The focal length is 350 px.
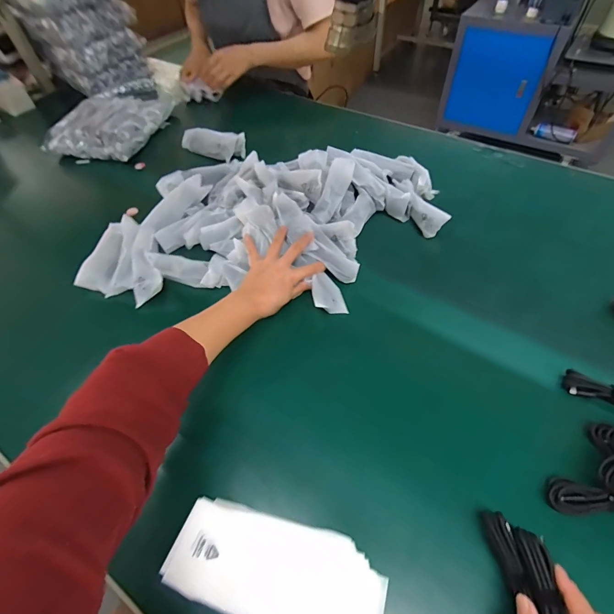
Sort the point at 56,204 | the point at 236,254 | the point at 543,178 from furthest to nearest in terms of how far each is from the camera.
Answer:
the point at 56,204 > the point at 543,178 > the point at 236,254

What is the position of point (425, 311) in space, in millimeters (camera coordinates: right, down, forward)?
(197, 7, 577)

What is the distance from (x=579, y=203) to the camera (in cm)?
74.7

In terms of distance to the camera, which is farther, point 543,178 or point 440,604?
point 543,178

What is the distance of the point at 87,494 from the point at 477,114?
2.37 m

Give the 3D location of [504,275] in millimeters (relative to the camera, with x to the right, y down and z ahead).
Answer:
(351, -56, 614)

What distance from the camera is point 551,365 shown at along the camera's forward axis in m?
0.50

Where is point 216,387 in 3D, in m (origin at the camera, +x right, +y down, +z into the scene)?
(-0.135, 0.121, 0.520)

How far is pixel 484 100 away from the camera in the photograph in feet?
6.16

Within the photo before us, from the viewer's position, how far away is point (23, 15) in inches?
39.56

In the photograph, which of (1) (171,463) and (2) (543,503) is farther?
(1) (171,463)

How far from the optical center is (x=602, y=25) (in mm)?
1604

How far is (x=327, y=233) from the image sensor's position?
590 millimetres

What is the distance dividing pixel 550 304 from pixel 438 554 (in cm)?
43.2

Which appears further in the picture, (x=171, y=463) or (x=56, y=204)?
(x=56, y=204)

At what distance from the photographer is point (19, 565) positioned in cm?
18.2

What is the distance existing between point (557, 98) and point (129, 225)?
2.26m

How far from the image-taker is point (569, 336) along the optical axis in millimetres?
537

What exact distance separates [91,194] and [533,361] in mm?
1156

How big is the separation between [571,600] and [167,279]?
0.61 metres

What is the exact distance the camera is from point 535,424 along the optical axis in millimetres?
424

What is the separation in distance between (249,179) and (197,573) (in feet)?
2.10

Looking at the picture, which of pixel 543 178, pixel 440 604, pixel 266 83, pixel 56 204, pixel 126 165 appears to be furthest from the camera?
pixel 266 83
